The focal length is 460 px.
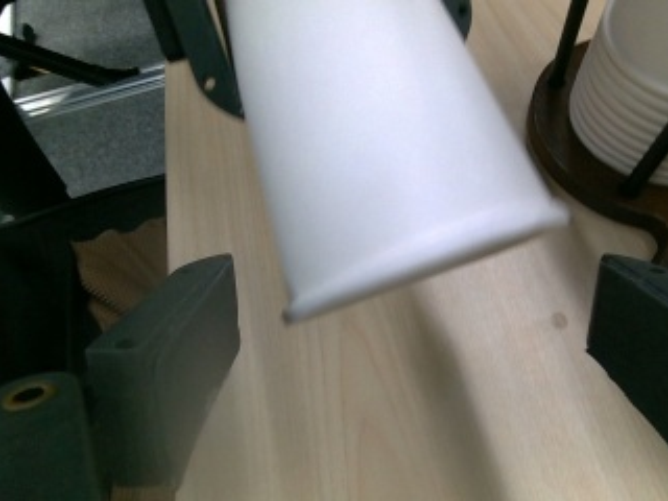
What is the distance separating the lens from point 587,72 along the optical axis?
173 millimetres

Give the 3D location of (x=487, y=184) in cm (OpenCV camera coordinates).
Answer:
(2.8, -1.2, 8.0)

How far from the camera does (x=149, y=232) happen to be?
0.339 meters

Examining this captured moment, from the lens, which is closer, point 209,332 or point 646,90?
point 209,332

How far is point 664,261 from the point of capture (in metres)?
0.158

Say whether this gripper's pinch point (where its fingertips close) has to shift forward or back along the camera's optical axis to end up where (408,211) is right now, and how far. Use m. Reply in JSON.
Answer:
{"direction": "back", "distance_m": 0.033}

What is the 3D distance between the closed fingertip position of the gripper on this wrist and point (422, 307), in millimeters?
69

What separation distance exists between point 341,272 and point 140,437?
3.9 centimetres

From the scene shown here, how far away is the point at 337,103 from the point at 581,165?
138 mm

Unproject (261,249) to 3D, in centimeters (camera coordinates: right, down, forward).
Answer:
(-3.1, 0.0, 20.0)

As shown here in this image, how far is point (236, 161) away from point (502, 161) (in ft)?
0.537

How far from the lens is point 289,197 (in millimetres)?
92

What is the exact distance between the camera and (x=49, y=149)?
1.169 meters

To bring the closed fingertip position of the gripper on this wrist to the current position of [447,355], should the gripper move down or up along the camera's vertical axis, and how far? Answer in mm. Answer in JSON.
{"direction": "down", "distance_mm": 33}

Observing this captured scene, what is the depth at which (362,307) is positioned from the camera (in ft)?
0.590

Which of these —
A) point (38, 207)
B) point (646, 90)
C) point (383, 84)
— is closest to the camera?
point (383, 84)

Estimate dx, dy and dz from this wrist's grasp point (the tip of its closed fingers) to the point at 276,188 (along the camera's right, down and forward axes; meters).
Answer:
(-0.030, -0.019, -0.016)

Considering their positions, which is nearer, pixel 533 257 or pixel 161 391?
pixel 161 391

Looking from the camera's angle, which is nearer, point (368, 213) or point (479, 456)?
point (368, 213)

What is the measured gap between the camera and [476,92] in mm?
93

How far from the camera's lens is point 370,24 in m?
0.095

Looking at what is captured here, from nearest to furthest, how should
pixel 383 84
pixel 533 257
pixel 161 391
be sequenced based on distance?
pixel 161 391 → pixel 383 84 → pixel 533 257

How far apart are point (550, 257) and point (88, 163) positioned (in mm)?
1179

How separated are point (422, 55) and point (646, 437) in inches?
5.62

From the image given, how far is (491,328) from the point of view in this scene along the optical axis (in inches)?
6.59

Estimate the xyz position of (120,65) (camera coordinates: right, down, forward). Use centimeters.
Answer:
(-57.9, -50.3, 128.1)

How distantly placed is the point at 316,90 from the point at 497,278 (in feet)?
0.384
